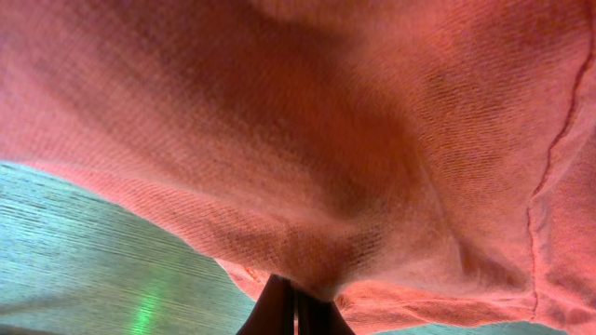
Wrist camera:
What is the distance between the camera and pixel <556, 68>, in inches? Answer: I'd say 3.0 inches.
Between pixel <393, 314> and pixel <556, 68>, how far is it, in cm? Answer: Roughly 11.5 centimetres in a straight line.
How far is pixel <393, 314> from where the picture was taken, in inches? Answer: Somewhere near 5.5 inches.
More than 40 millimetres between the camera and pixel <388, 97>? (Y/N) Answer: Y
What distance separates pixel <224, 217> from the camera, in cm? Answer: Around 9.3 centimetres.
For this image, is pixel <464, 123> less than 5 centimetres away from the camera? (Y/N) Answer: N
